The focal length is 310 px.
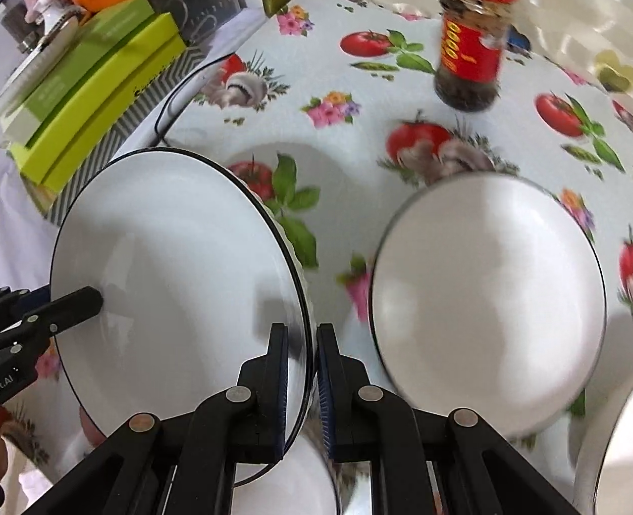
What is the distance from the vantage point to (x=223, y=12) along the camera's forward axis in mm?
405

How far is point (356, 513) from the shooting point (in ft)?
0.514

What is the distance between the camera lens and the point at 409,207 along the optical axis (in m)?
0.195

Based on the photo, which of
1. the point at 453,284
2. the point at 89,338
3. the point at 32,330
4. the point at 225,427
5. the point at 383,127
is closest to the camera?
the point at 225,427

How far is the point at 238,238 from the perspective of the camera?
0.136m

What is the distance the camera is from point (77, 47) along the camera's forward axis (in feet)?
0.706

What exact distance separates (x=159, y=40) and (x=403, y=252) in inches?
15.60

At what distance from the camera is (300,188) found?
0.827 ft

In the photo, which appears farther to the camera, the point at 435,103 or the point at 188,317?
the point at 435,103

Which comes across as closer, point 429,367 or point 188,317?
point 188,317

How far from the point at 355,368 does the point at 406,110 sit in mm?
254

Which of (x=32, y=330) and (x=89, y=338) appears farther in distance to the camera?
(x=89, y=338)

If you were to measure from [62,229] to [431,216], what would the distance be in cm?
23.7

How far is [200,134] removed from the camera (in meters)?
0.299

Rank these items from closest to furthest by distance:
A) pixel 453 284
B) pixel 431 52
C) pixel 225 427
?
pixel 225 427 → pixel 453 284 → pixel 431 52

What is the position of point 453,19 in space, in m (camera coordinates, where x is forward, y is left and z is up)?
(0.173, -0.112, 0.185)

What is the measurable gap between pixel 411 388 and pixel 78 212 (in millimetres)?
223

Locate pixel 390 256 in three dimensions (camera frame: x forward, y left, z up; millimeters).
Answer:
(191, -46, 0)

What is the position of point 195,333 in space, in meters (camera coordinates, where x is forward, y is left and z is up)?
(0.150, 0.063, -0.040)

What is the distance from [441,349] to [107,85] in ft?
1.446

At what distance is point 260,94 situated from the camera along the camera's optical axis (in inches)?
12.09

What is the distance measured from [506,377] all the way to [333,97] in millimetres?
291

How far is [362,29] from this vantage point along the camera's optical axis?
0.330 m
